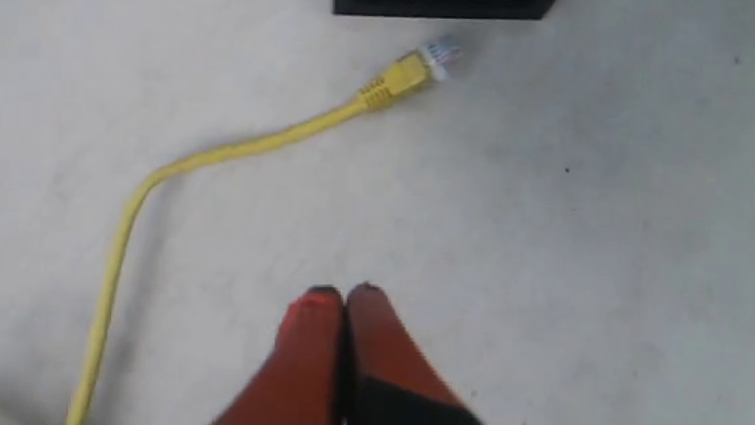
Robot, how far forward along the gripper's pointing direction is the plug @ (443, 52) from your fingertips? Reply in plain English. In the gripper's forward direction, the gap from the tips to the plug @ (443, 52) measures 129 millimetres.
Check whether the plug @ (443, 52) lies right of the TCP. yep
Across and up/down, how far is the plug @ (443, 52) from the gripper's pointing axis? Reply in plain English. To line the gripper up with the plug @ (443, 52) in its own frame, it should move 35 millimetres to the right and 25 millimetres up.
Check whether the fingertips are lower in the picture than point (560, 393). Nope.
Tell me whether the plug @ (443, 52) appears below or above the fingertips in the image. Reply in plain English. In the image, the plug @ (443, 52) is above the fingertips.
